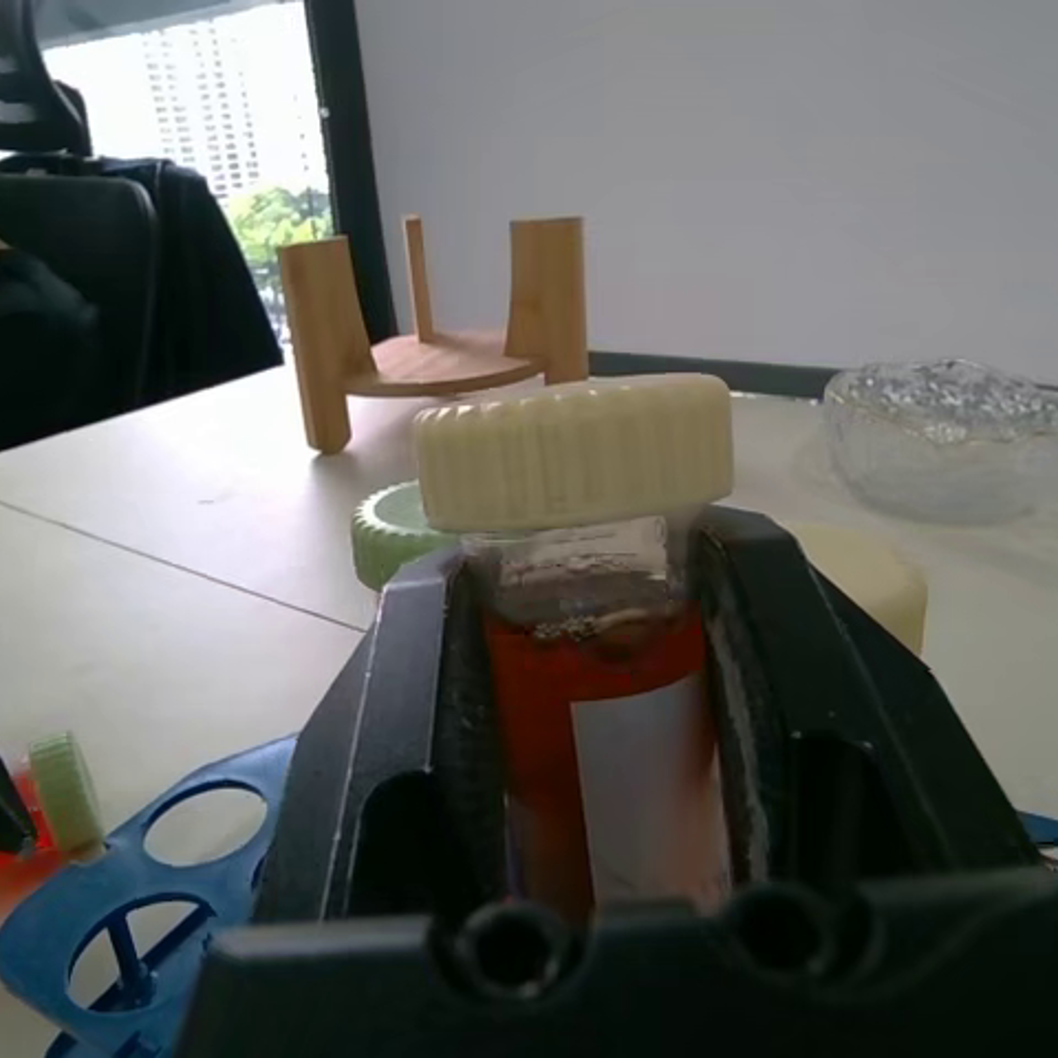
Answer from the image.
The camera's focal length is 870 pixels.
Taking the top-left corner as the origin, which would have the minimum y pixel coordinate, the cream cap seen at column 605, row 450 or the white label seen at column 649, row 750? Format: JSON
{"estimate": "the cream cap"}
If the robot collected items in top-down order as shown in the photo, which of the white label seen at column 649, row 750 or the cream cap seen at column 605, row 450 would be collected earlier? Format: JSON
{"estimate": "the cream cap"}
